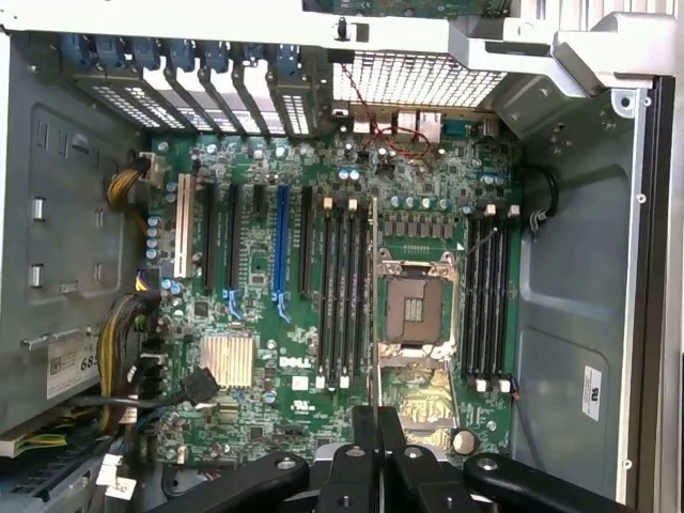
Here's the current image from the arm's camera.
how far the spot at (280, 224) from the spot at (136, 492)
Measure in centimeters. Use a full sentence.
The spot at (280, 224) and the spot at (136, 492) are 25.3 cm apart.
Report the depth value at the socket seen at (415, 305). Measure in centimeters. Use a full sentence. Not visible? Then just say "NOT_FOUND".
The socket seen at (415, 305) has a depth from the camera of 36.5 cm.
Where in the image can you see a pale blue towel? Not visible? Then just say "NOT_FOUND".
NOT_FOUND
